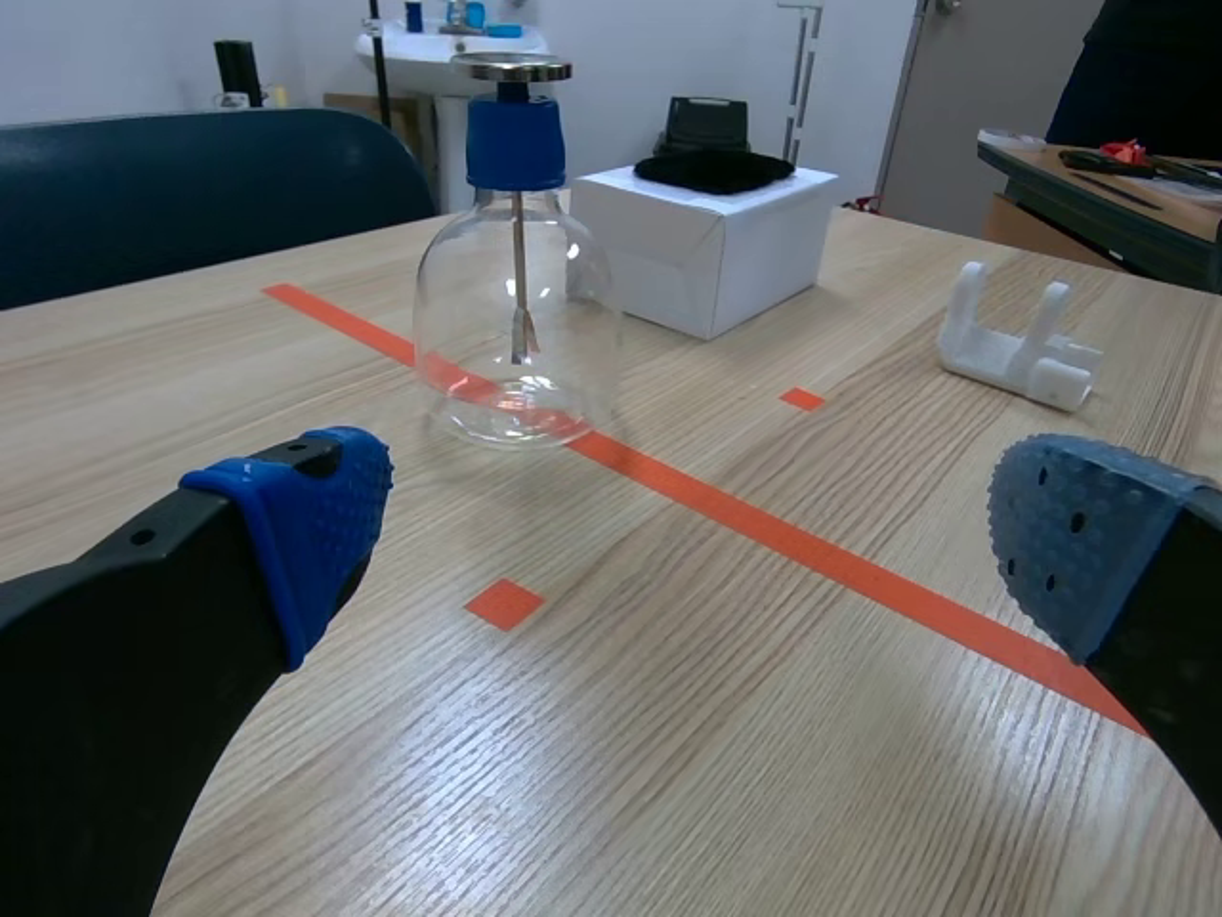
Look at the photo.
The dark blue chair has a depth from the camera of 20.9 inches.
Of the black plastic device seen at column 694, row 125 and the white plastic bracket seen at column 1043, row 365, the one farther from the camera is the black plastic device.
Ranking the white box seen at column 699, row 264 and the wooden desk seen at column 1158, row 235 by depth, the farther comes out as the wooden desk.
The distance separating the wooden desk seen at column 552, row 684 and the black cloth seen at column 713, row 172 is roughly 14.1 inches.
